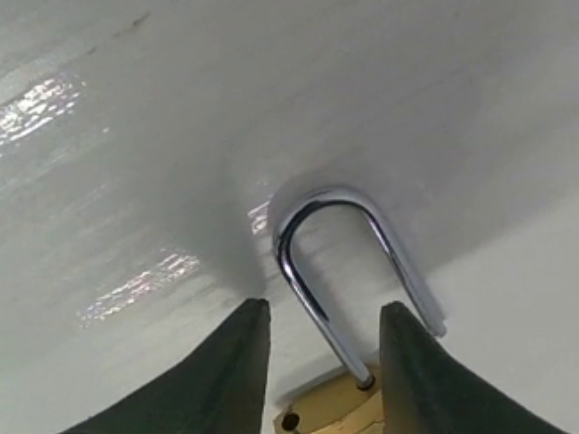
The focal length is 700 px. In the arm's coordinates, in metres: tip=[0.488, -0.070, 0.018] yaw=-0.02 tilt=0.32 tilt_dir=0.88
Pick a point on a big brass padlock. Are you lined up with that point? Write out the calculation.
Big brass padlock: at (330, 429)
Spot straight below the gripper: (315, 298)
Offset right in the picture ≈ 0.002 m
Offset up in the picture ≈ -0.035 m
Picture right, in the arm's axes = (cos(yaw), sin(yaw)) = (cos(-0.02), sin(-0.02)) = (1.000, -0.020)
Picture up, in the arm's axes = (-sin(yaw), cos(yaw)) = (0.020, 1.000)
Move = offset right · picture right + offset up · picture up = 0.002 · (1.000, -0.020) + (-0.035) · (0.020, 1.000) = (0.001, -0.035) m
Target = tip + move = (0.488, -0.070) + (0.001, -0.035) = (0.489, -0.105) m
Distance to move = √(0.001² + (-0.035)²) = 0.035 m
Lined up (within 0.02 m)? 0.035 ≥ 0.02, so no
